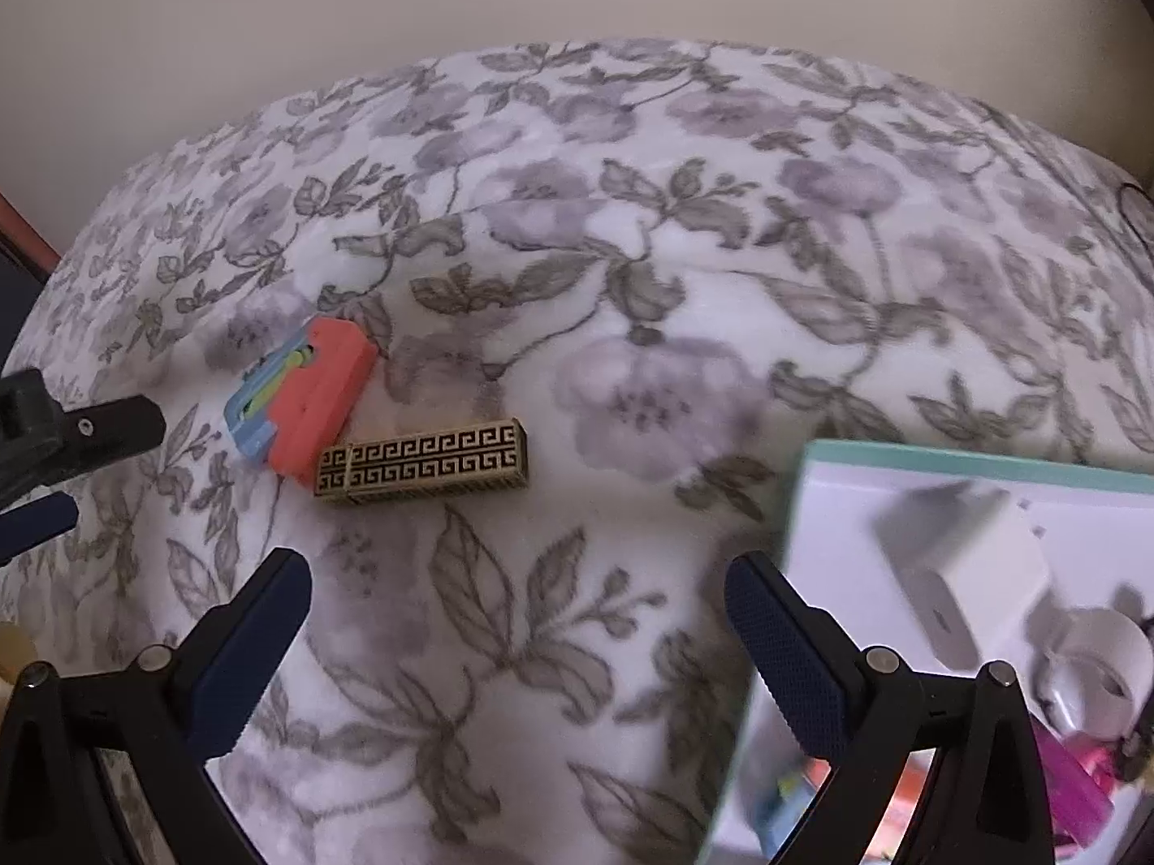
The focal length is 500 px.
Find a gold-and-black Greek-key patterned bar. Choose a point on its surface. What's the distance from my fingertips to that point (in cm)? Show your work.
Where the fingertips would meet: pixel (517, 543), depth ≈ 12.9 cm
Gold-and-black Greek-key patterned bar: pixel (470, 458), depth ≈ 16.5 cm
Forward = object depth − fingertip depth = 16.5 − 12.9 = 3.6 cm
Right of the fingertips ≈ -1.5 cm
Down from the fingertips ≈ -1.9 cm
Distance = √(forward² + right² + down²) = √(3.6² + (-1.5)² + (-1.9)²) = 4.3 cm
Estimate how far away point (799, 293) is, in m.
0.169
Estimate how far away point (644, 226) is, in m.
0.203
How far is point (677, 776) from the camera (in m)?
0.116
